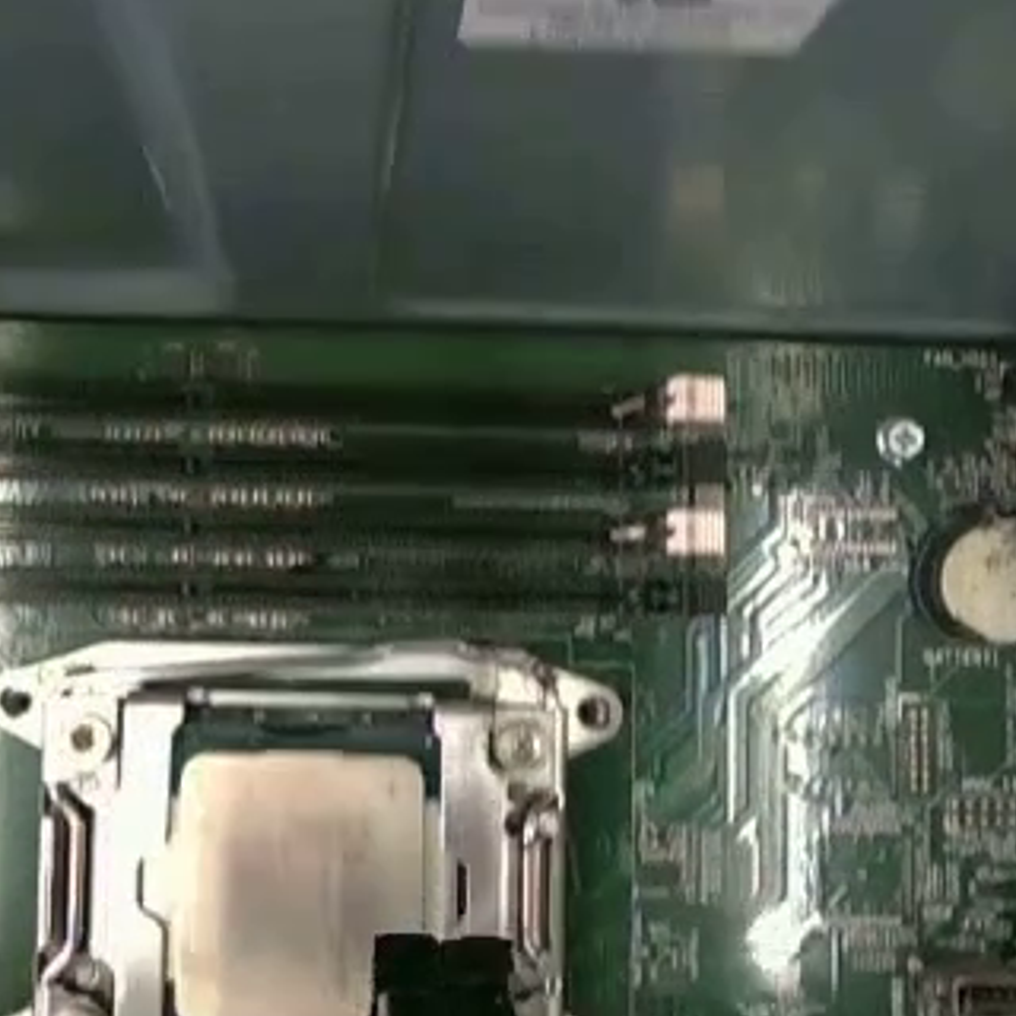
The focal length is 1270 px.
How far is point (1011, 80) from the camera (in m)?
0.113
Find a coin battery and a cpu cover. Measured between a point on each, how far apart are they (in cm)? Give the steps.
Coin battery: pixel (995, 576), depth ≈ 20.5 cm
Cpu cover: pixel (306, 681), depth ≈ 20.2 cm
Offset across the image ≈ 11.4 cm
Depth offset = 20.5 - 20.2 = 0.3 cm
Total distance = √(offset across the image² + depth offset²) = √(11.4² + 0.3²) = 11.4 cm
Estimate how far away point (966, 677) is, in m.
0.209
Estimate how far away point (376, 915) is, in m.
0.195
